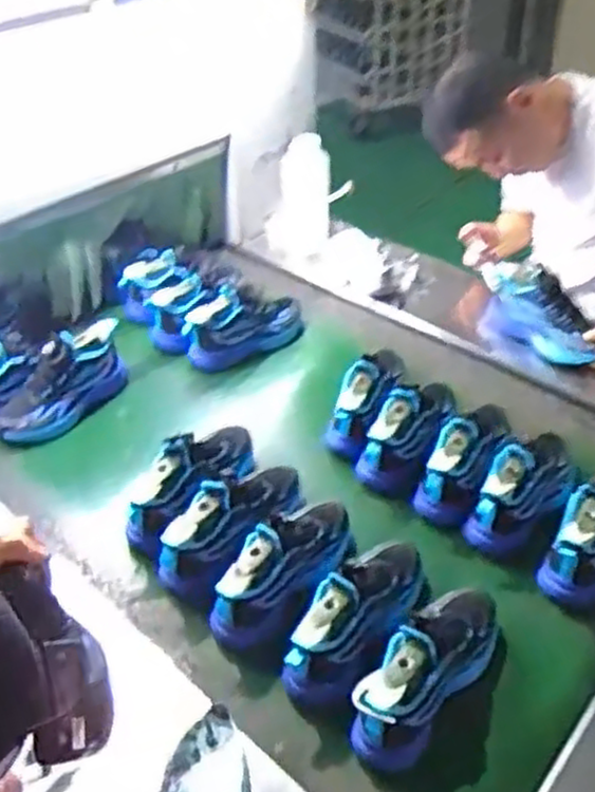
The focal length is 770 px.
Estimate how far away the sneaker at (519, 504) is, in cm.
110.8
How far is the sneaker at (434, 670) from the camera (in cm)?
87.5
